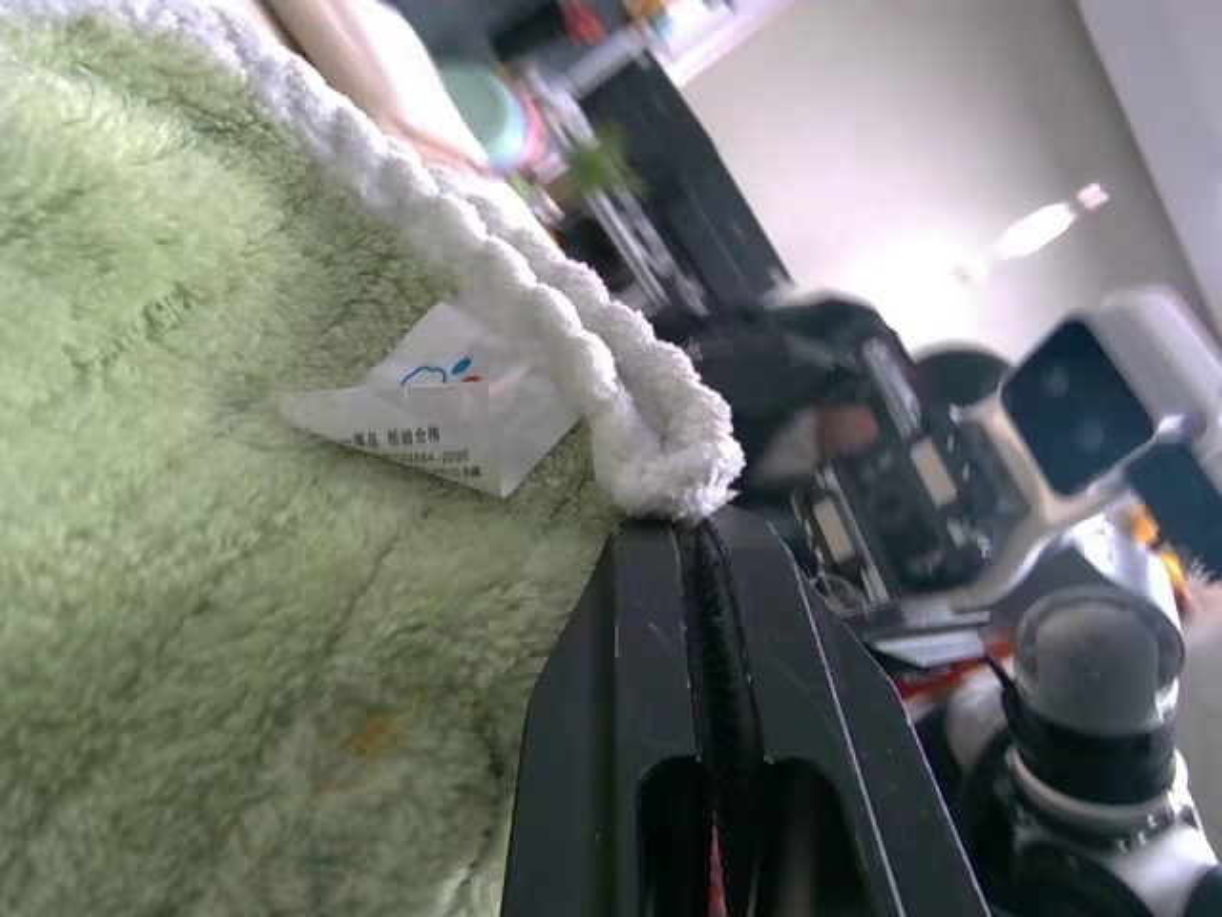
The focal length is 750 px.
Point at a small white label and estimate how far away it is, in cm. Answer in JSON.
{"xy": [430, 423], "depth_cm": 10.6}
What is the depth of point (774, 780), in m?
0.061
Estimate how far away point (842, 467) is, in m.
0.218
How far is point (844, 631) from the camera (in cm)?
7.2
